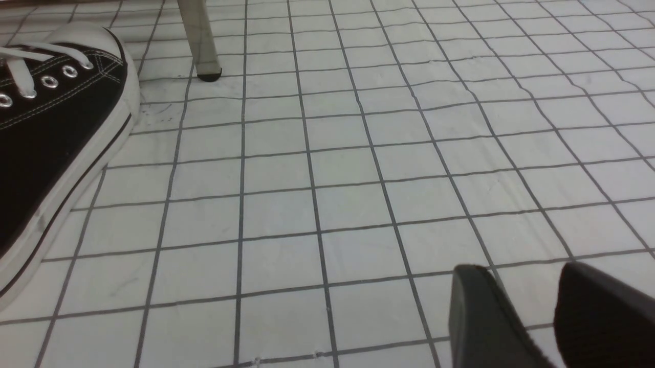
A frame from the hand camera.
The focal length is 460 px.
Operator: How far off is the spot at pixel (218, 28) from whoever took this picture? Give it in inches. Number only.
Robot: 21.9
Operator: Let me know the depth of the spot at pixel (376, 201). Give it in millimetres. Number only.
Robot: 331
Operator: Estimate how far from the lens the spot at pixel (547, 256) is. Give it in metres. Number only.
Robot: 0.294
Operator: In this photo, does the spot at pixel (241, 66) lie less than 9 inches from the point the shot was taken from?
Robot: no
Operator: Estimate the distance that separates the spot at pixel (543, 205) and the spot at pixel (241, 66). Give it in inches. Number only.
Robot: 12.7
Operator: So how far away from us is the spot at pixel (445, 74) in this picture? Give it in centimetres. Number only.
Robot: 46.4
